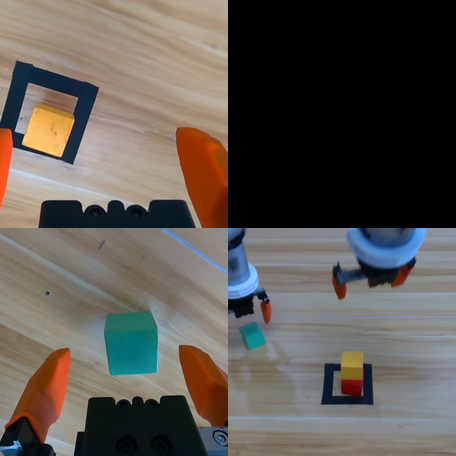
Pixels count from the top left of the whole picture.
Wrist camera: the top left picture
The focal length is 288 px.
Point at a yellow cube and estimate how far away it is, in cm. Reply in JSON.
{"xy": [48, 131], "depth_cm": 27.3}
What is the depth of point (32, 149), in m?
0.357
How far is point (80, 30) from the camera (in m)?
0.334
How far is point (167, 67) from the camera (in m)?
0.346
